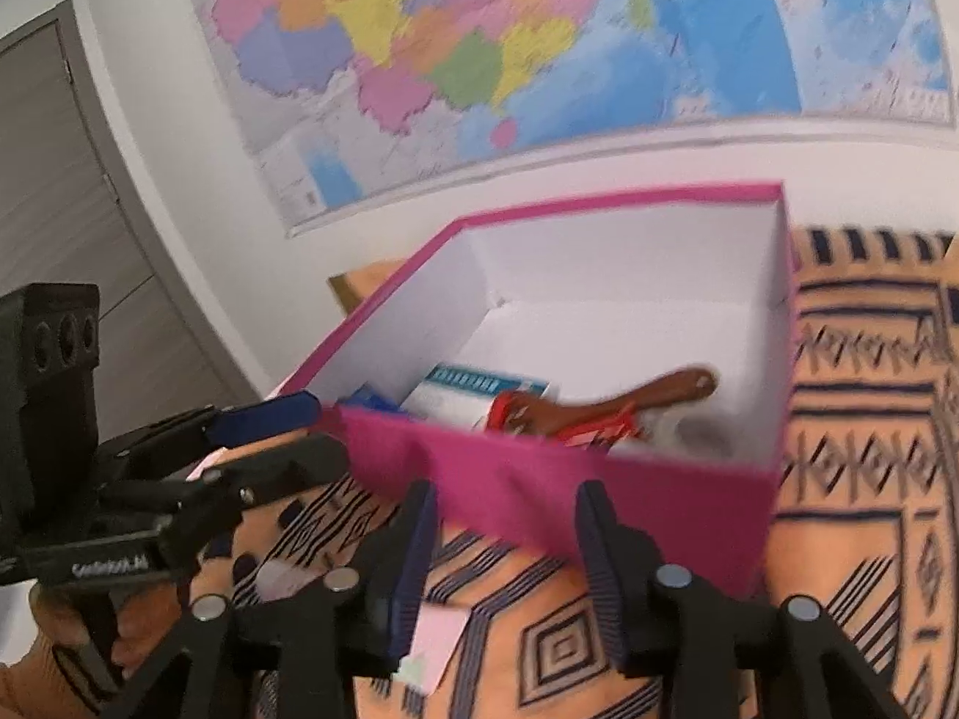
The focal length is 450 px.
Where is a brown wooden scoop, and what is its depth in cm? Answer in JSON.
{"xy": [532, 413], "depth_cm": 28.1}
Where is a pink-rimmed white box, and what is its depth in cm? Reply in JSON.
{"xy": [602, 294], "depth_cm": 38.9}
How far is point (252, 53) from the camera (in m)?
0.46
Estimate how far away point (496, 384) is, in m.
0.33
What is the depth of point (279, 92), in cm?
48.9
